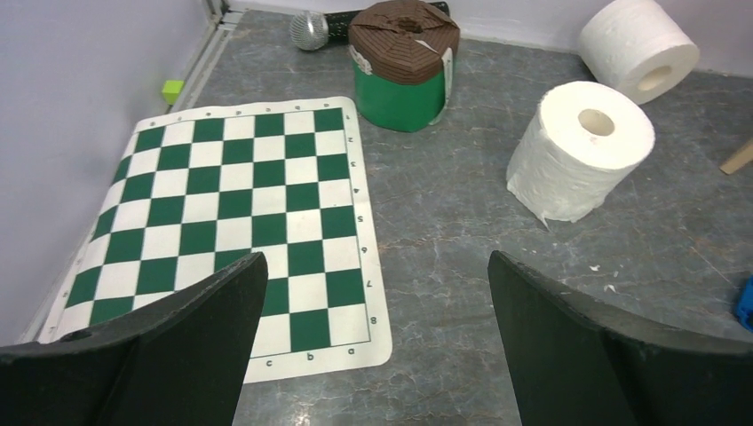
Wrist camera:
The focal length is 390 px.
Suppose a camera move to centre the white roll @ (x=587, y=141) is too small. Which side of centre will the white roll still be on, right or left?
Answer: Right.
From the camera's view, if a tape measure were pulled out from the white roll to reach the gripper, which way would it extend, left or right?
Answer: Left.
